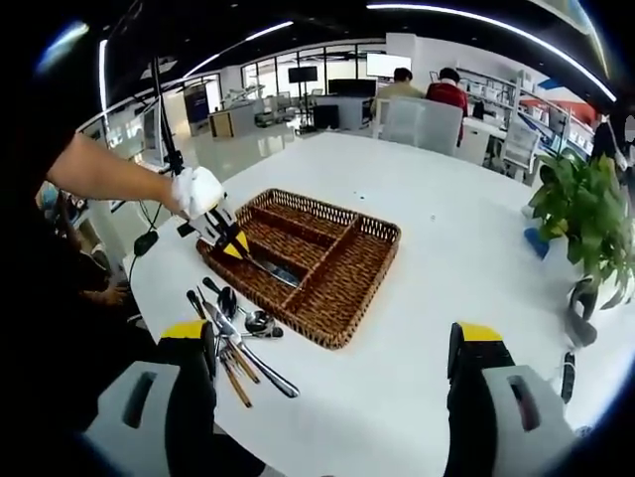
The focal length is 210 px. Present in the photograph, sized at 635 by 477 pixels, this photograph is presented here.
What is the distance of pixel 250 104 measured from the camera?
13.819 ft

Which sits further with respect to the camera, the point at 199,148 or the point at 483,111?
the point at 199,148

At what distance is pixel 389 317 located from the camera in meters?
0.30

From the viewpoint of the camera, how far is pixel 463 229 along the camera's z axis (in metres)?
0.46

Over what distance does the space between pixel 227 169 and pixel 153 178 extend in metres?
3.02

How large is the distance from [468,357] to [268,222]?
1.533ft

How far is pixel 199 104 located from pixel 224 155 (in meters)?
3.28

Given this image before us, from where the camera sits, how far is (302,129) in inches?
168.14

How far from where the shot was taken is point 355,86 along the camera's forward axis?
389.0cm

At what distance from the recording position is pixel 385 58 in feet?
6.79

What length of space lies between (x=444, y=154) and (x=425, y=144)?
146mm

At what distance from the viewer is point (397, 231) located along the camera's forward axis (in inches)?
15.29

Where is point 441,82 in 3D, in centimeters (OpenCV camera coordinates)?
(113.5, -150.0, 149.6)

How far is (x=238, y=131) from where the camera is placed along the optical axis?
4267 millimetres

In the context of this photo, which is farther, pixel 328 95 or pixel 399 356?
pixel 328 95

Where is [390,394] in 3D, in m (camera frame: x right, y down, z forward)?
(0.083, 0.219, 0.209)

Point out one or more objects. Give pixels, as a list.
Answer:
- plant (584, 204)
- tray (372, 282)

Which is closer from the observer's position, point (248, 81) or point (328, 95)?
point (328, 95)
